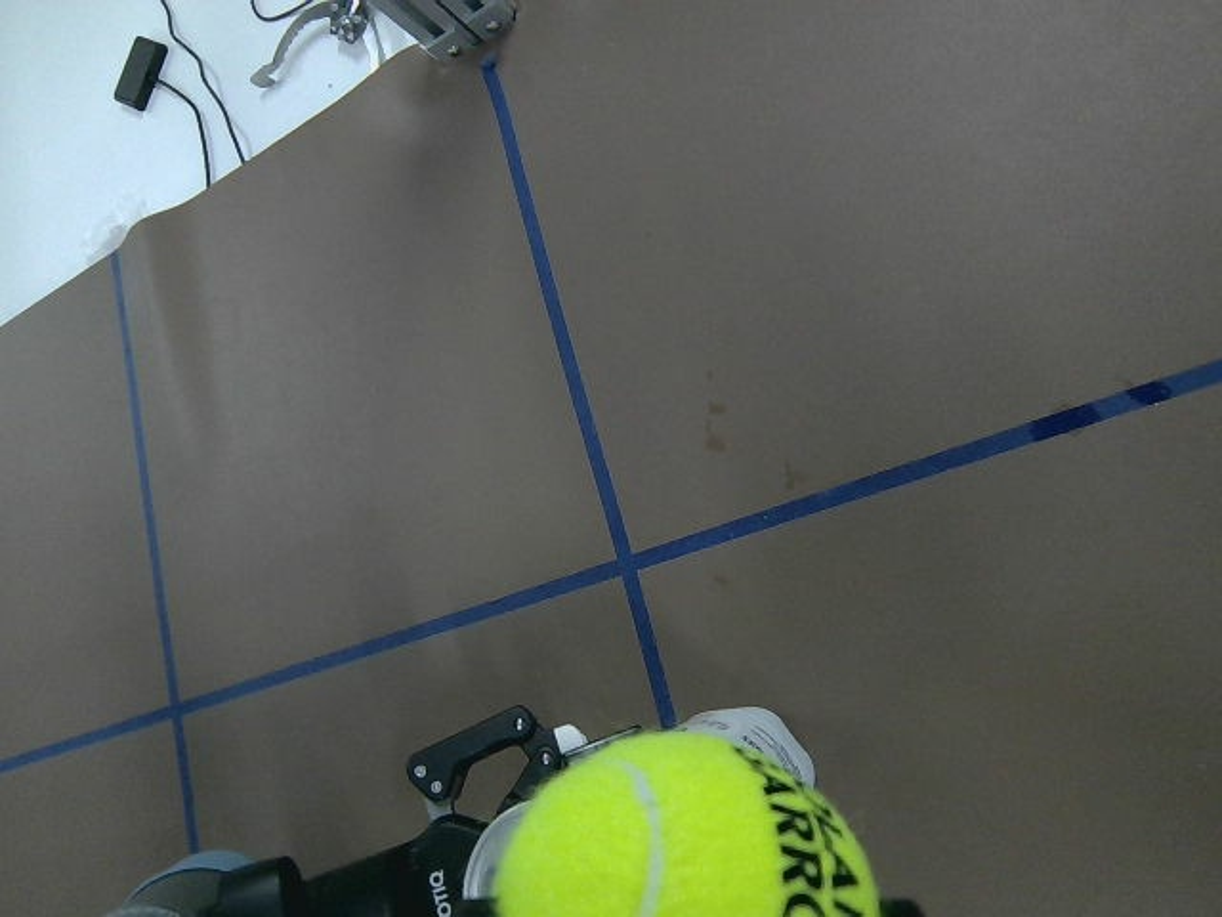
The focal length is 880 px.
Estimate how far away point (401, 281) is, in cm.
57.5
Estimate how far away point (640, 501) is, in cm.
49.2
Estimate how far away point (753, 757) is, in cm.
13.2
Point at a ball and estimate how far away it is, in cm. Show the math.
Position in the image: (676, 822)
Endpoints: (520, 824), (846, 824)
Size in pixels = 846 - 520 = 326 px
Actual size ≈ 4.9 cm
Depth = focal length × actual size / size in pixels = 880 × 4.9 / 326 = 13.2 cm
